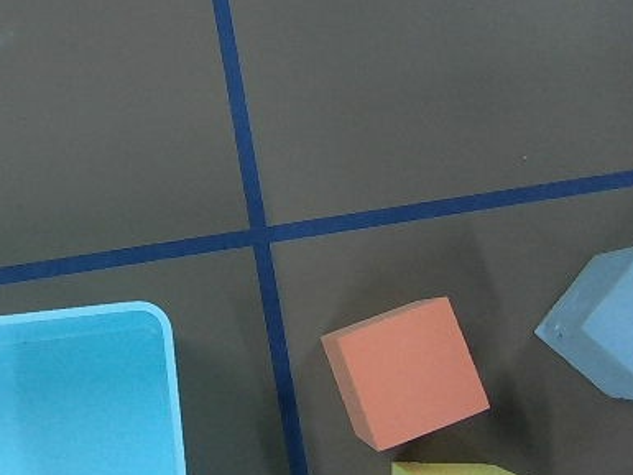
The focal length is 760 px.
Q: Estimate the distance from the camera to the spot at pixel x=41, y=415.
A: 42.0 centimetres
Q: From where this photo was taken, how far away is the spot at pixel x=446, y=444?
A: 45.6 centimetres
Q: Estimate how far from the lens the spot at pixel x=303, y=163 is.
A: 46.2 centimetres
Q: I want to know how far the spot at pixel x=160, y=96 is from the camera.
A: 45.3 centimetres
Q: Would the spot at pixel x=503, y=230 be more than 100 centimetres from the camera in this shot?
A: nope
